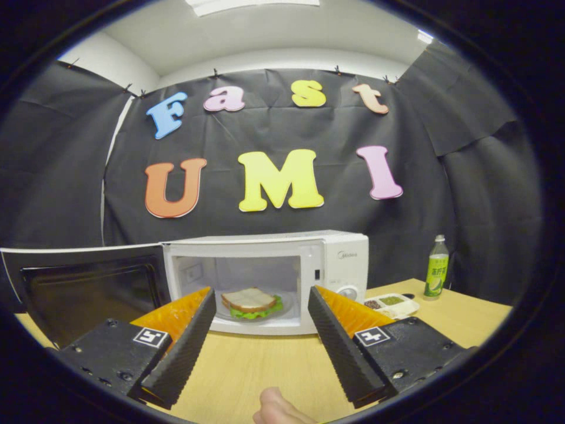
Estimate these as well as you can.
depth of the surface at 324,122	0.813 m
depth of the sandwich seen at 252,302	0.377 m
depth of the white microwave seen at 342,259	0.313 m
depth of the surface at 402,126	0.775 m
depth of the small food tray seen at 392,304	0.409 m
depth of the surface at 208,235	0.718 m
